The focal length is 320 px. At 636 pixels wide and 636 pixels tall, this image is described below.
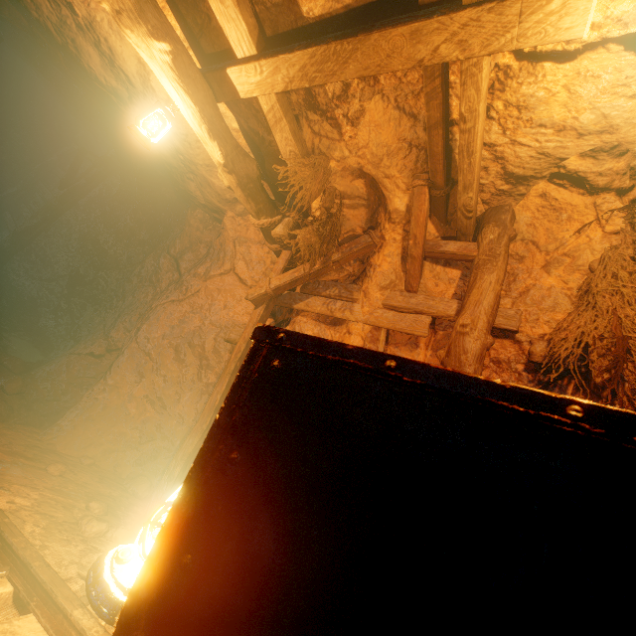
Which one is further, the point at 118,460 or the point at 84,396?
the point at 84,396

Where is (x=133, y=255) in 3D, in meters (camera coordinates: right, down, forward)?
(-4.20, -1.41, 7.24)

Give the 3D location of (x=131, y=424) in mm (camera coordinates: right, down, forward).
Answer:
(-2673, 1533, 4562)

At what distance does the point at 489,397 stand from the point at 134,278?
7.44m

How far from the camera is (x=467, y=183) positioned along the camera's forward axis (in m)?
3.13

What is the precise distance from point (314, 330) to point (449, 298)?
68.9 inches

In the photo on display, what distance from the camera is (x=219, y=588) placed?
62 centimetres

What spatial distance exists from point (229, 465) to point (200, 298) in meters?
5.06

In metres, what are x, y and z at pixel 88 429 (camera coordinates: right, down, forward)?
(-3.15, 1.54, 4.37)

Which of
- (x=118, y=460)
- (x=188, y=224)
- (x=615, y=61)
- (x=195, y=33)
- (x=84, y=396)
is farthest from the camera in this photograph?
(x=188, y=224)

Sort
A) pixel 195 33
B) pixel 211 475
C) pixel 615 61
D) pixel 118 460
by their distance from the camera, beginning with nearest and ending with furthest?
1. pixel 211 475
2. pixel 615 61
3. pixel 195 33
4. pixel 118 460

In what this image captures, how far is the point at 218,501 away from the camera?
709 mm

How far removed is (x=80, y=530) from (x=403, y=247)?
4061 millimetres

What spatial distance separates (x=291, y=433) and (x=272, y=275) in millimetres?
3920

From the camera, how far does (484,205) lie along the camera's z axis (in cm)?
376

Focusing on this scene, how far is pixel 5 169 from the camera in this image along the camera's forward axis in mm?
10055

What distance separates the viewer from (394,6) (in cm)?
256

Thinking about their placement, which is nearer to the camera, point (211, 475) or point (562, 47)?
point (211, 475)

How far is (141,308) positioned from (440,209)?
5.28 metres

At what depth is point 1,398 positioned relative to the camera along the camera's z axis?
4730 mm

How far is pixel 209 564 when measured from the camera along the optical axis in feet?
2.14

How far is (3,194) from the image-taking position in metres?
10.1

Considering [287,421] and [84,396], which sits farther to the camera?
[84,396]
